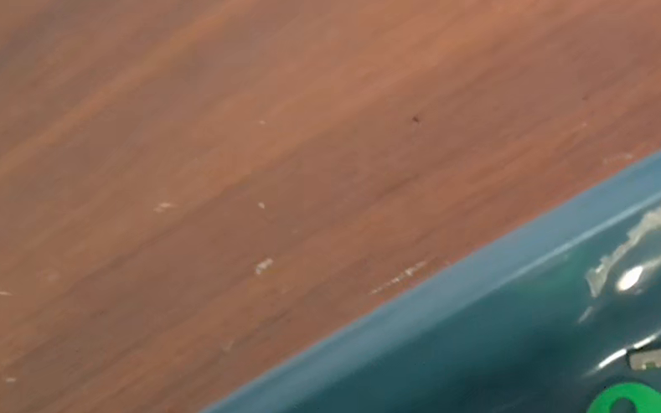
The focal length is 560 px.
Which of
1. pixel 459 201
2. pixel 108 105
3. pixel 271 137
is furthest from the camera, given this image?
pixel 108 105

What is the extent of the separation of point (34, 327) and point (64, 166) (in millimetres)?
42

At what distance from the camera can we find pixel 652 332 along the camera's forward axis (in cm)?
10.8

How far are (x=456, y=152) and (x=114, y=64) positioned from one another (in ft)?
0.341

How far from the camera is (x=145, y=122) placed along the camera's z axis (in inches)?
7.38

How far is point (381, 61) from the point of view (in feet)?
0.538

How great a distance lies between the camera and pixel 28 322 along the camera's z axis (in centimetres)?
18.4

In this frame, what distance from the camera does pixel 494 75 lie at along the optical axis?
0.491 feet

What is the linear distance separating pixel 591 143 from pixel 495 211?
2.9 cm

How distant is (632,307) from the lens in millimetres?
102

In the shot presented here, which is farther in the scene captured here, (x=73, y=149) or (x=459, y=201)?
(x=73, y=149)

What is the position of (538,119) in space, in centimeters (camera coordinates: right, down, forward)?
(5.4, -2.1, 14.1)

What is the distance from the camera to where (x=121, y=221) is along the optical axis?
182 mm

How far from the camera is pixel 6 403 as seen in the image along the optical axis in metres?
0.180

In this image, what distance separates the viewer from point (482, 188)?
14.2 centimetres

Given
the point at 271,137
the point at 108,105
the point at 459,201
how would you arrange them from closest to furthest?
the point at 459,201, the point at 271,137, the point at 108,105

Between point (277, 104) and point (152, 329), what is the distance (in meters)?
0.065

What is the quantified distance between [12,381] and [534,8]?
0.549 feet

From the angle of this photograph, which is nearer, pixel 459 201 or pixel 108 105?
pixel 459 201

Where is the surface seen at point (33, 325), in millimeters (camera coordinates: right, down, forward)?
(-74, 32, 183)

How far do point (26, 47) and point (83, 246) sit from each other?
0.203 feet

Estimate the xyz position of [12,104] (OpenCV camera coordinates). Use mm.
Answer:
(-84, -25, 206)
